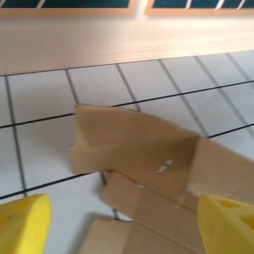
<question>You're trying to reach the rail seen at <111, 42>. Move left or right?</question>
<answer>left</answer>
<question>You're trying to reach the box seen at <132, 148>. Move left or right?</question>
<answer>right</answer>
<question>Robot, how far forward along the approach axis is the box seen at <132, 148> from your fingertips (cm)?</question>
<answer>12.1 cm</answer>
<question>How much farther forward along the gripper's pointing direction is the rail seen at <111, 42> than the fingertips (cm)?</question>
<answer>32.7 cm</answer>
